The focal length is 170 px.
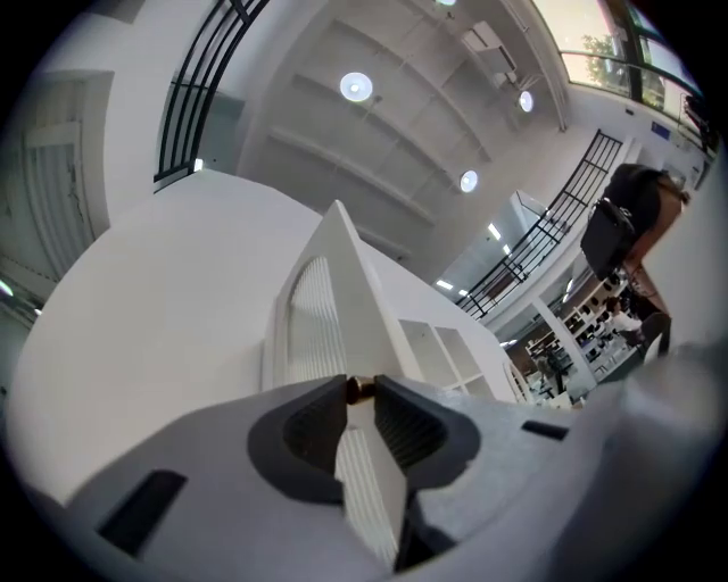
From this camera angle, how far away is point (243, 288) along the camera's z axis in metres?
0.651

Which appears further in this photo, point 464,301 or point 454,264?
point 454,264

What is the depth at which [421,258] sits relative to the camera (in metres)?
6.181

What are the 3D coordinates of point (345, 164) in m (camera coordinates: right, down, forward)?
(-0.459, -3.075, 3.585)

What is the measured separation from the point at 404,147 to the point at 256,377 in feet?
17.087

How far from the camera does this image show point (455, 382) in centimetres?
62.2

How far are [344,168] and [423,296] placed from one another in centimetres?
377.2

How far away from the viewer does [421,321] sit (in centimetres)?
78.7

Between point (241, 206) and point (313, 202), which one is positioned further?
point (313, 202)

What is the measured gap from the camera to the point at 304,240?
47.73 inches

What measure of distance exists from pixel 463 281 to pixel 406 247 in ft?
9.747

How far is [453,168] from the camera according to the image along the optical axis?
4013mm

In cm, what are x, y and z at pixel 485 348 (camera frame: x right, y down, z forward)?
(143.1, 68.4, 172.7)

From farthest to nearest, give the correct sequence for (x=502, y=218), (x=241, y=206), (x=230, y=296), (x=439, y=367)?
(x=502, y=218) > (x=241, y=206) > (x=439, y=367) > (x=230, y=296)

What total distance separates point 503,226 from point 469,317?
17.992 ft

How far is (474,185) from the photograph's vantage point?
3.442 meters

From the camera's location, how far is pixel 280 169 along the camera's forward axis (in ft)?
10.571
